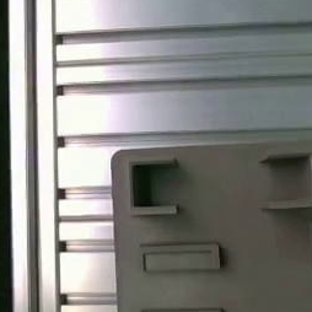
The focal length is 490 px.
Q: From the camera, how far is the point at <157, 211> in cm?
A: 34.0 cm.
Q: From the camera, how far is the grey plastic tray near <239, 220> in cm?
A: 35.6 cm.
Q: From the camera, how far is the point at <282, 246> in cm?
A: 35.6 cm.
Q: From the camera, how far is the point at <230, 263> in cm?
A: 35.5 cm.
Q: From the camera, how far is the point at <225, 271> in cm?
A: 35.5 cm.
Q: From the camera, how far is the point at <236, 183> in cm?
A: 35.6 cm.
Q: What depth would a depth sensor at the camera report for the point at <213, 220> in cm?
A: 35.5 cm.
